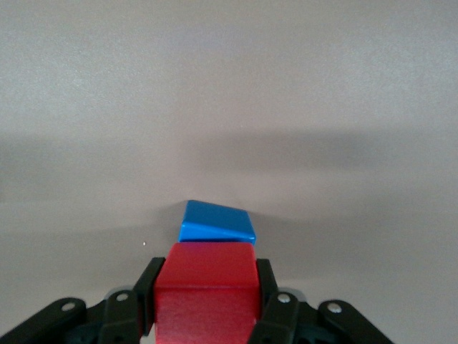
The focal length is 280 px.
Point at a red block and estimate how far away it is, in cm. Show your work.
Position in the image: (207, 295)
Endpoints: (154, 293), (259, 293)
Apparent size = 259 − 154 = 105 px
Physical size ≈ 4.8 cm
Depth = focal length × physical size / apparent size = 280 × 4.8 / 105 = 12.8 cm
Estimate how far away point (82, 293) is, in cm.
23.1
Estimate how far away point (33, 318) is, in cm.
10.2
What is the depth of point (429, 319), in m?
0.256
